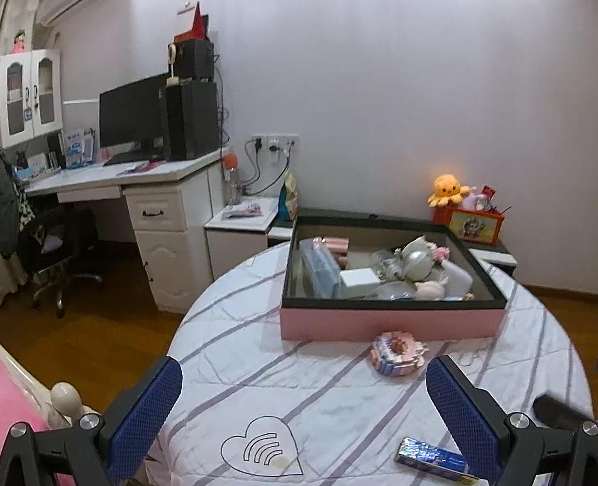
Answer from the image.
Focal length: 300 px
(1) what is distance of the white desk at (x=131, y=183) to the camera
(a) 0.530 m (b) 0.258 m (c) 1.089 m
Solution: (c) 1.089 m
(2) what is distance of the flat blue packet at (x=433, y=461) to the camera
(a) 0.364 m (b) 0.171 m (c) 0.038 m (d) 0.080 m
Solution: (b) 0.171 m
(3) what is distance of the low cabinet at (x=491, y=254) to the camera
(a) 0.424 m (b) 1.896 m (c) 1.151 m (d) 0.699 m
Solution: (c) 1.151 m
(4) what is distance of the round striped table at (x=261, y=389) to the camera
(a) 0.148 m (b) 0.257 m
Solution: (b) 0.257 m
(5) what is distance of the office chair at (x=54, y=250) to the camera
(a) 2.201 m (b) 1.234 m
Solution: (b) 1.234 m
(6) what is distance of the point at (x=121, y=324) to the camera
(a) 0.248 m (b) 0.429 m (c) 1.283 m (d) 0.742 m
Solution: (c) 1.283 m
